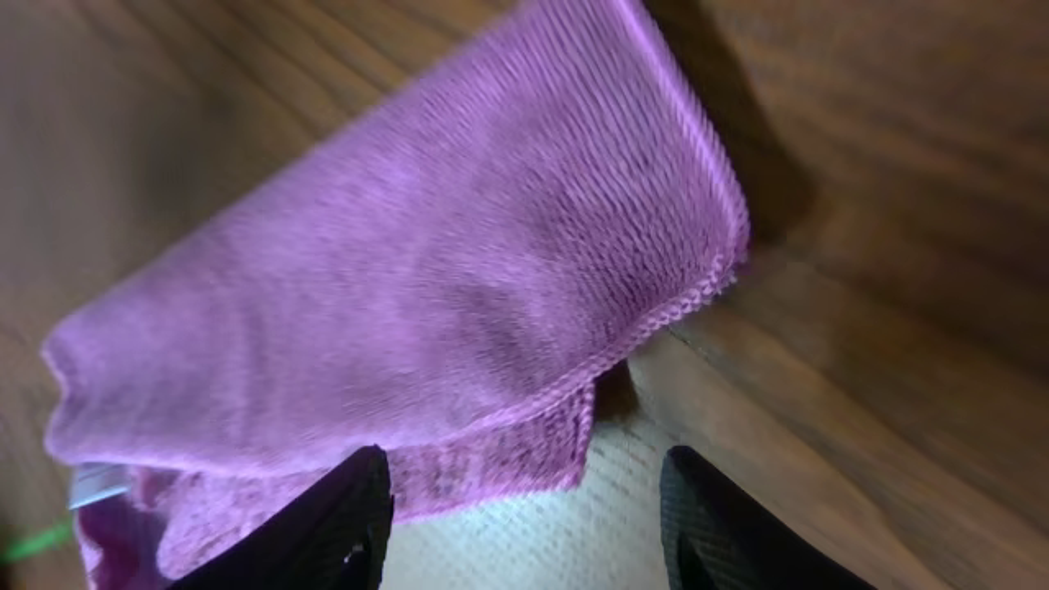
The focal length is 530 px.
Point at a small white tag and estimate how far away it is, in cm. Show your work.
Position in the image: (100, 477)
Edge pixels: (70, 489), (123, 472)
Apparent span = √((123 - 70)² + (489 - 472)²) = 56 px
Physical span ≈ 2.5 cm
Distance from the camera = focal length · physical span / apparent span = 530 · 2.5 / 56 = 23.7 cm
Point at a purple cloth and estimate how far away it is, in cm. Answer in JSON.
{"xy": [399, 308], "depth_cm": 15.5}
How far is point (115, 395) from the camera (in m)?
0.23
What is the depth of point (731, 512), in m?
0.07
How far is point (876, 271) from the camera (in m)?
0.11
